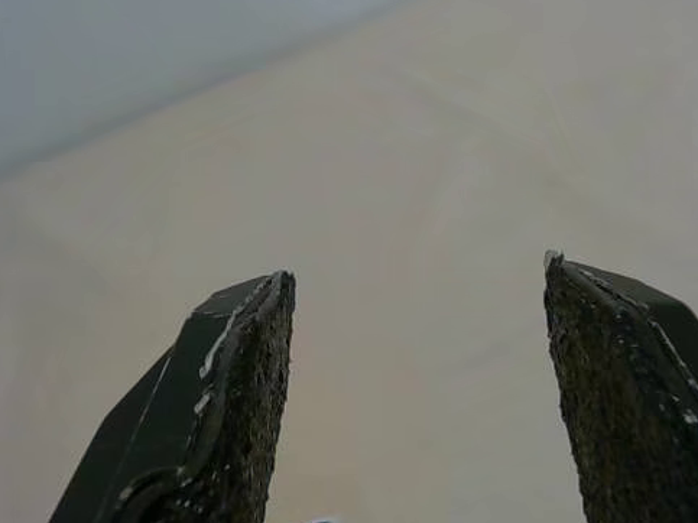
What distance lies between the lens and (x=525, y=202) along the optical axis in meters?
0.376

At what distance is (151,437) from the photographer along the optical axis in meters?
0.065

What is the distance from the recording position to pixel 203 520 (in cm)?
6.4

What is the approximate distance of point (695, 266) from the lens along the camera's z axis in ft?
0.974

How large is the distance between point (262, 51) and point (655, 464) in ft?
2.615

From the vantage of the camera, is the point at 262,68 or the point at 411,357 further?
the point at 262,68

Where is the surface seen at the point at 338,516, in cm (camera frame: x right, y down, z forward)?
(-0.5, 10.9, 25.6)

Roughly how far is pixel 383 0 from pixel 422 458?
0.700 meters

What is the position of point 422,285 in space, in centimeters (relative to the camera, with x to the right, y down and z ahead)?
(4.3, 1.4, 34.8)

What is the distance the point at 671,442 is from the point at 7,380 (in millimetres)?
429

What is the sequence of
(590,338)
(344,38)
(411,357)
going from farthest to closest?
1. (344,38)
2. (411,357)
3. (590,338)

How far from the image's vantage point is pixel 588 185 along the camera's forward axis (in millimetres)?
370

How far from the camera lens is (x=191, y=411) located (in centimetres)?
6.6

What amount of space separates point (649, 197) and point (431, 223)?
13.4 centimetres

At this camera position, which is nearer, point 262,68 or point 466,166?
point 466,166

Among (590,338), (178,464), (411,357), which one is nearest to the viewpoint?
(178,464)

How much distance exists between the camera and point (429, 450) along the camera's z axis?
267mm

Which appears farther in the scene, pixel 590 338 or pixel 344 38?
pixel 344 38

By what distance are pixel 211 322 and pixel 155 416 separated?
0.015 m

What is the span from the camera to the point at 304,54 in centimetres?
74.7

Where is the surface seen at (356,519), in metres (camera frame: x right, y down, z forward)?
(0.003, 0.109, 0.253)

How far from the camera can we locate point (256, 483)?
0.271 feet

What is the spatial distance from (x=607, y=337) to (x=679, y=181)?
0.318 meters
